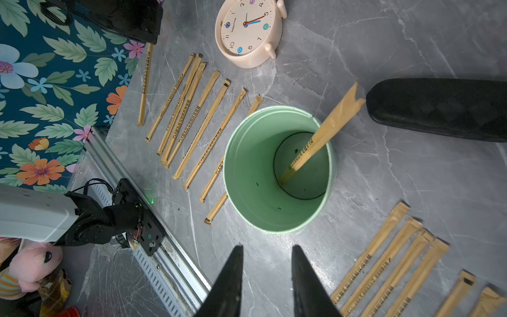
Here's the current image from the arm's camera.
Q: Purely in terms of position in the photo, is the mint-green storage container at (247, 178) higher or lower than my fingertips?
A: Higher
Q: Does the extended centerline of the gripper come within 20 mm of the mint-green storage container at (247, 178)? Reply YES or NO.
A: NO
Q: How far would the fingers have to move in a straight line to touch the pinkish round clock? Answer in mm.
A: 345 mm
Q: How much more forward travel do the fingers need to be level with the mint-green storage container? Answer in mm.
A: 118 mm
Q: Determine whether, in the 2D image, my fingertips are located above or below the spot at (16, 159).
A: Below
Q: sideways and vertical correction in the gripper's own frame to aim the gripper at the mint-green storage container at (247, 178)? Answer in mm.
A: Left 18 mm, down 33 mm
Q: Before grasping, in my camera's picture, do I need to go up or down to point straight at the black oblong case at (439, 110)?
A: Up
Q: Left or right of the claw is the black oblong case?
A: Right
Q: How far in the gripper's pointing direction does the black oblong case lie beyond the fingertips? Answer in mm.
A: 145 mm
